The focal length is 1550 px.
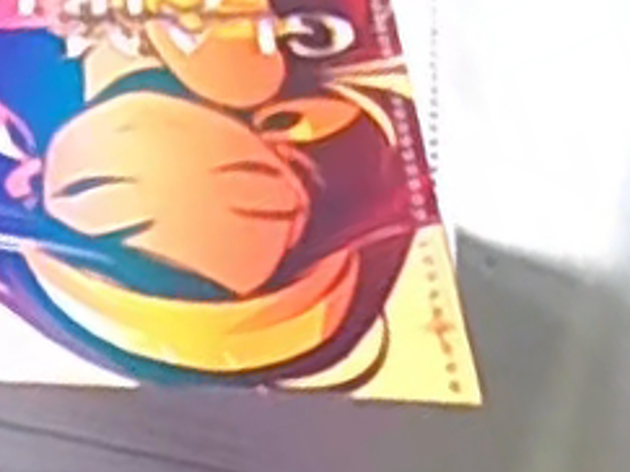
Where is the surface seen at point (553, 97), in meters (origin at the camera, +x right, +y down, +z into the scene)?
(0.096, -0.056, 0.636)

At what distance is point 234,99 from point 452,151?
0.162 m

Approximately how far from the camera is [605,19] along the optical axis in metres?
0.690

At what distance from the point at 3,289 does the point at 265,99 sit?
111 millimetres

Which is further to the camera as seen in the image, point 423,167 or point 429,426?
point 429,426

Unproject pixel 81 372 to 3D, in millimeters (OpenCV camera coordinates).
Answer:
(-55, 32, 365)

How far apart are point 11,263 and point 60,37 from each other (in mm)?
100

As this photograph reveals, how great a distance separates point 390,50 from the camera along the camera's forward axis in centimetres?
47.9

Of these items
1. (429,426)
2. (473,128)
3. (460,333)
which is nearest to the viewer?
(460,333)

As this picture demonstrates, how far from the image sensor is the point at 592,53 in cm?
66.8

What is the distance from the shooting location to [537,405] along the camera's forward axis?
53.0cm

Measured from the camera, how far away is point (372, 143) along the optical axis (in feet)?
1.450

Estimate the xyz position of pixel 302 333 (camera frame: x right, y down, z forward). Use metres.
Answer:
(-0.003, 0.024, 0.382)

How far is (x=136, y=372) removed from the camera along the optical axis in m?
0.368

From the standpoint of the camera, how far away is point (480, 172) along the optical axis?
23.19 inches

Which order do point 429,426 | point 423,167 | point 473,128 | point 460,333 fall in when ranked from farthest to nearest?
point 473,128, point 429,426, point 423,167, point 460,333

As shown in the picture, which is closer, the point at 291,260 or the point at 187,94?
the point at 291,260

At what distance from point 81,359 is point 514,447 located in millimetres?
205

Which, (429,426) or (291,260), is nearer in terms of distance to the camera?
(291,260)

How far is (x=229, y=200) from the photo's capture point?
415 millimetres

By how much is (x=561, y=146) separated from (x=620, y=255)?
6.2 centimetres

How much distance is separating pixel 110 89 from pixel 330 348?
0.113 m

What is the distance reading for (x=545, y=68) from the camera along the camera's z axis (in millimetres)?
652
